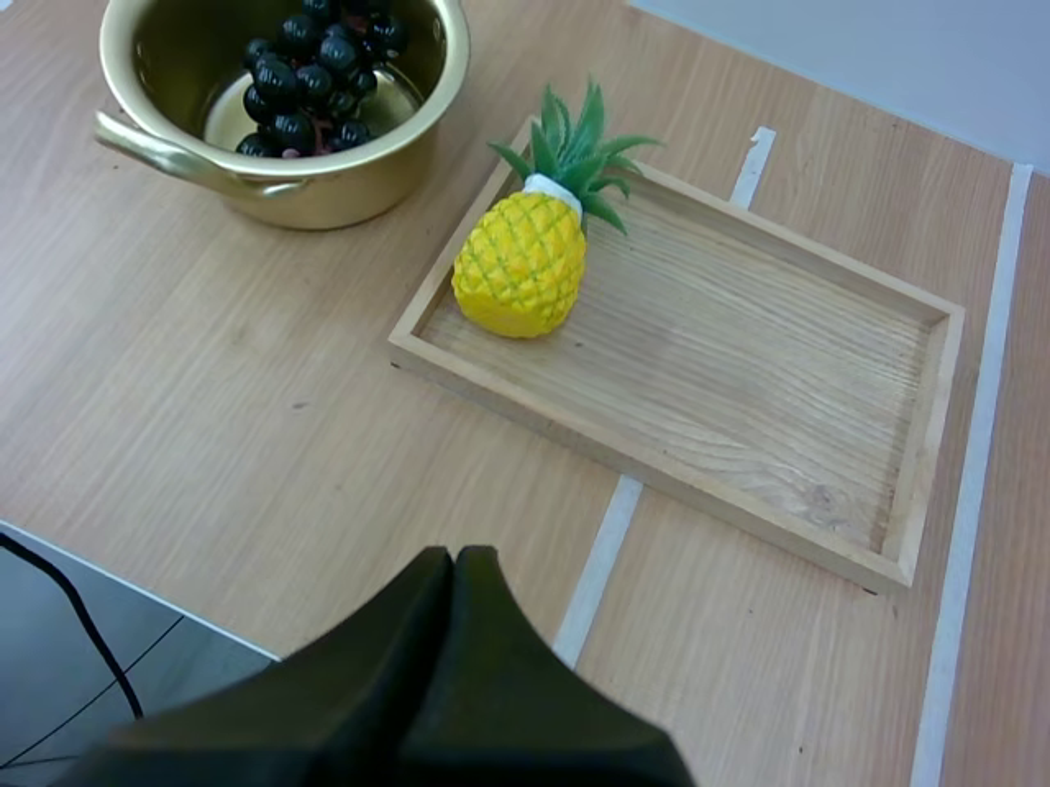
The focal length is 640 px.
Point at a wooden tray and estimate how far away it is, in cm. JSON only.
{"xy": [742, 368], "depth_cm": 33.1}
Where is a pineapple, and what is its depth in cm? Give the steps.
Position in the image: (519, 263)
Edge pixels: (504, 334), (596, 85)
Apparent size = √((596 − 504)² + (334 − 85)²) = 265 px
True size ≈ 12.3 cm
Distance = focal length × true size / apparent size = 640 × 12.3 / 265 = 29.7 cm
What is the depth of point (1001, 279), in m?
0.380
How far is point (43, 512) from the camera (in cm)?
27.8
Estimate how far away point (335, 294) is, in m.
0.331
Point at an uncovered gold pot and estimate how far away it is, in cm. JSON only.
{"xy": [176, 77], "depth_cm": 32.6}
